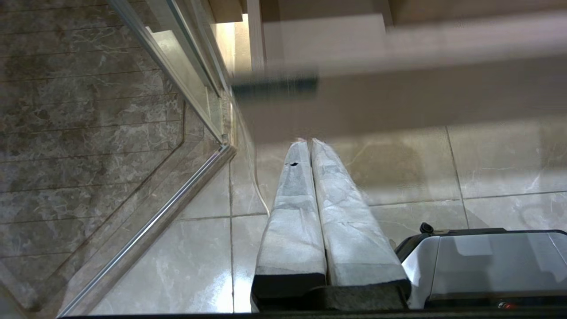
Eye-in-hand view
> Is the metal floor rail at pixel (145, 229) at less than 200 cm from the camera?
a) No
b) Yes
b
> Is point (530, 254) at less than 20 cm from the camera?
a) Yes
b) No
b
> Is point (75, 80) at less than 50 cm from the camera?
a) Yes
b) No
b
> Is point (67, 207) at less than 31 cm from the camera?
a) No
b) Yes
a
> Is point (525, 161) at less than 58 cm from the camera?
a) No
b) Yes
a
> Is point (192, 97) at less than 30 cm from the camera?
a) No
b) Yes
a
